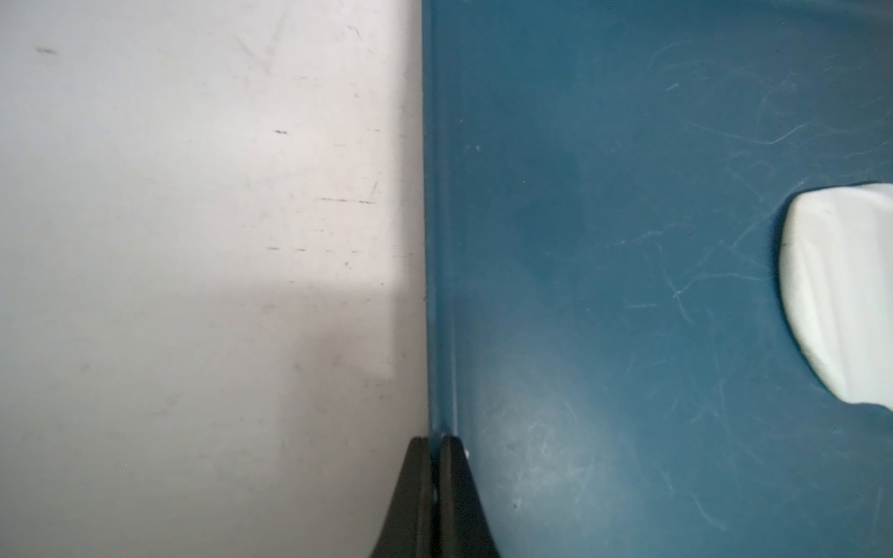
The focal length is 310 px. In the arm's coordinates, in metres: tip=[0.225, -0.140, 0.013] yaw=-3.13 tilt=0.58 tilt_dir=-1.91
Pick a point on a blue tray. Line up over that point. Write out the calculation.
Blue tray: pixel (630, 130)
Spot straight below the gripper: (441, 449)
Error right in the picture ≈ 0.070 m
Error up in the picture ≈ 0.099 m
Picture right, in the arm's axes = (cos(yaw), sin(yaw)) = (cos(-3.13), sin(-3.13)) = (-1.000, -0.012)
Picture up, in the arm's axes = (-sin(yaw), cos(yaw)) = (0.012, -1.000)
Move = error right × picture right + error up × picture up = 0.070 × (-1.000, -0.012) + 0.099 × (0.012, -1.000) = (-0.069, -0.100) m
Goal = tip + move = (0.225, -0.140) + (-0.069, -0.100) = (0.156, -0.240) m
Length of the move = √((-0.069)² + (-0.100)²) = 0.121 m
Lined up before moving (within 0.02 m)? 0.121 ≥ 0.02, so no
